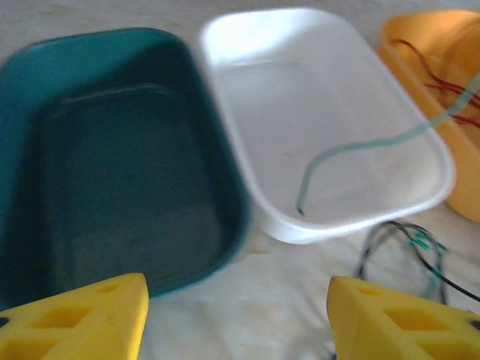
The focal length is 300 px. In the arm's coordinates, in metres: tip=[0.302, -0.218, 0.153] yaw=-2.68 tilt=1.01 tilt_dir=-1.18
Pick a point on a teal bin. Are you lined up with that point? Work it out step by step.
Teal bin: at (112, 172)
Spot straight below the gripper: (215, 331)
Error right in the picture ≈ -0.099 m
Error up in the picture ≈ 0.127 m
Picture right, in the arm's axes = (cos(yaw), sin(yaw)) = (cos(-2.68), sin(-2.68)) = (-0.895, -0.445)
Picture up, in the arm's axes = (-sin(yaw), cos(yaw)) = (0.445, -0.895)
Move = error right * picture right + error up * picture up = -0.099 * (-0.895, -0.445) + 0.127 * (0.445, -0.895) = (0.145, -0.070) m
New position = tip + move = (0.302, -0.218) + (0.145, -0.070) = (0.447, -0.288) m
Length of the move = sqrt(0.145^2 + (-0.070)^2) = 0.161 m
Lined up (within 0.02 m)? 0.161 >= 0.02, so no
